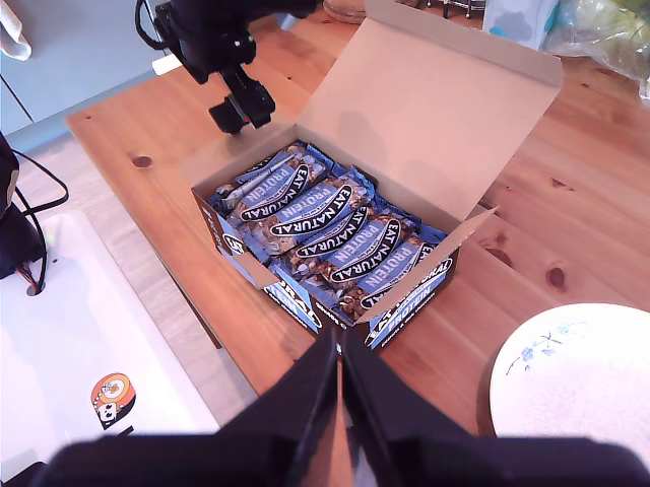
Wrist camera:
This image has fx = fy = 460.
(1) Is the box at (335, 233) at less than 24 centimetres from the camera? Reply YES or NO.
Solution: NO.
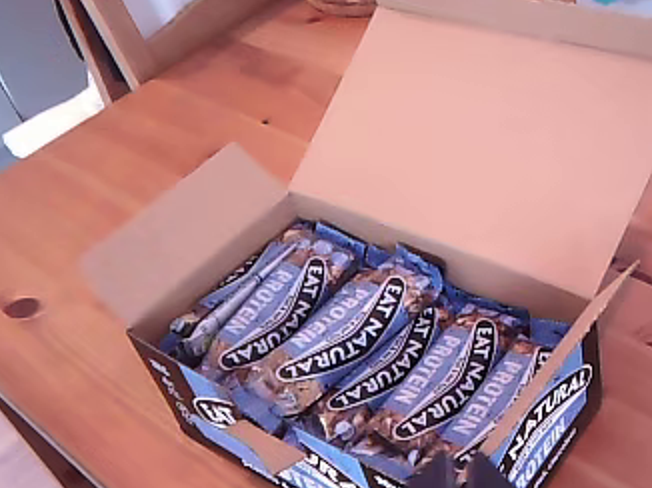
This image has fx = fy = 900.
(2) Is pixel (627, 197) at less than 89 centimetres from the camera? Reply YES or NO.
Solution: YES.
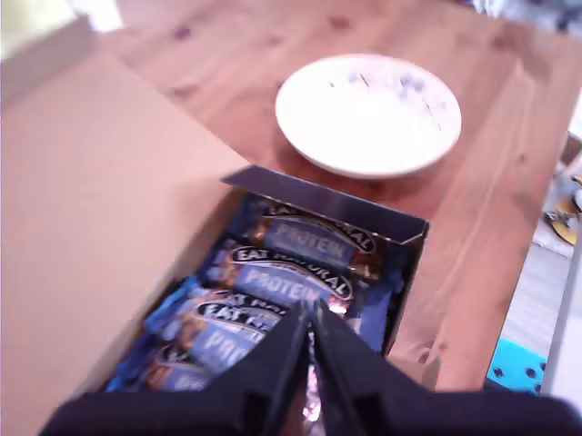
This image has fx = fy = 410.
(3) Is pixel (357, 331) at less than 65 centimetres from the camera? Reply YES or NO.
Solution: YES.
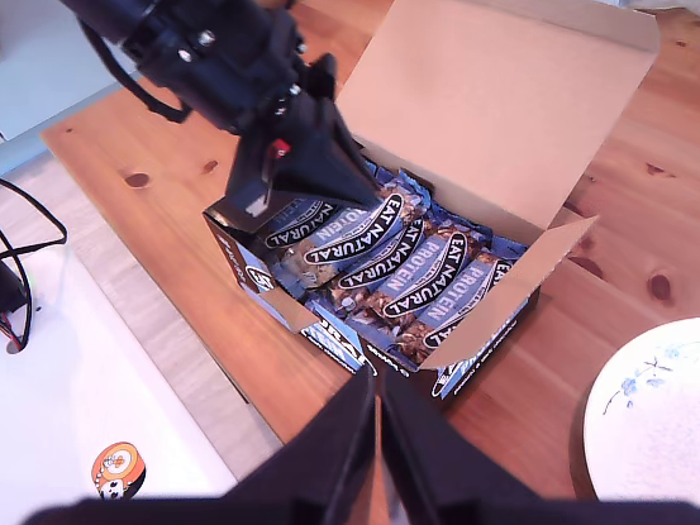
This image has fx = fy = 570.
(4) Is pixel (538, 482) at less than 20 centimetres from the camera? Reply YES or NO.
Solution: NO.
